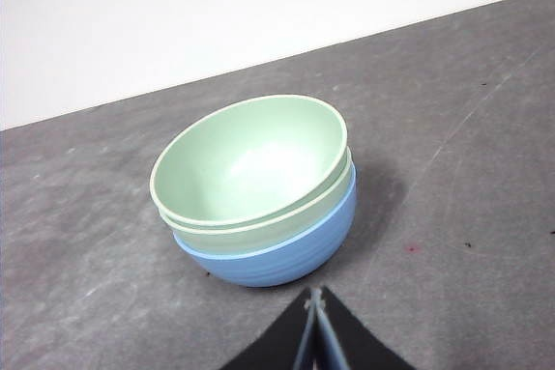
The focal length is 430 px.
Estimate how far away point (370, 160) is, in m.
0.41
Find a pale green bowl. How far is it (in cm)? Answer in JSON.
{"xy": [245, 239], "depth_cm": 25.0}
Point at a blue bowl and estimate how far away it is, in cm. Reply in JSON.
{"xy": [279, 264], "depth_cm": 26.7}
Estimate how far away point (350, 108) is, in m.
0.51
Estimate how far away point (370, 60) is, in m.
0.62
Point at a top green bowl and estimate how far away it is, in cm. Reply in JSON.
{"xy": [257, 157], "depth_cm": 35.7}
